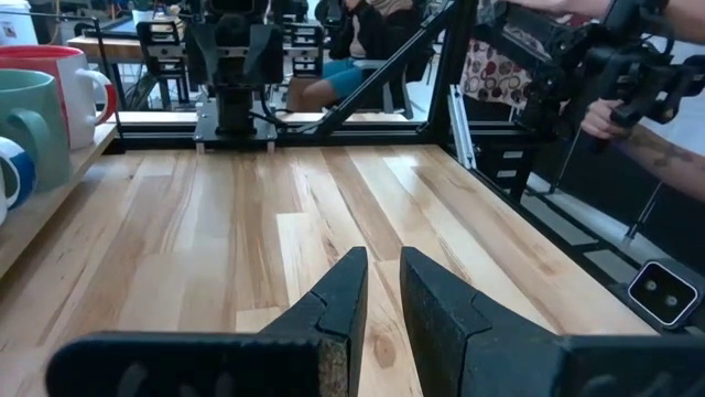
<question>Lateral shift needed to align the end effector with the red mug at (x=60, y=61) in centimetres? Leave out the unit. Use signs: + is right.</question>
<answer>-32.0</answer>
<question>How far across, left or right, is the handle at (x=96, y=76) from the jaws in centimetres? Leave out the unit. Use signs: + is right.</question>
<answer>-30.3</answer>
<question>Give the straight-line distance between the blue mug at (x=18, y=172) and the tool tip. I need it in centimetres. Leave out the unit.</question>
<answer>28.9</answer>
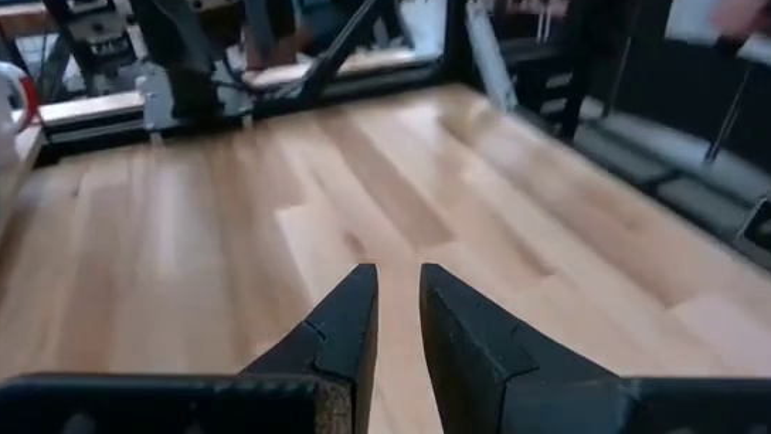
<question>Lateral shift needed to align the end effector with the handle at (x=0, y=68) in centimetres? Leave out the unit. Positive means right.</question>
<answer>-31.7</answer>
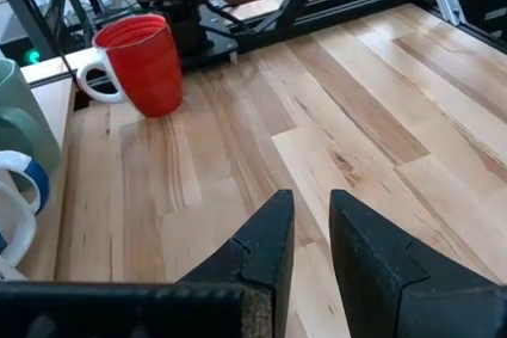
<question>Lateral shift needed to align the end effector with the red mug at (x=133, y=43) in centimetres? Leave out the unit. Positive means right.</question>
<answer>-18.9</answer>
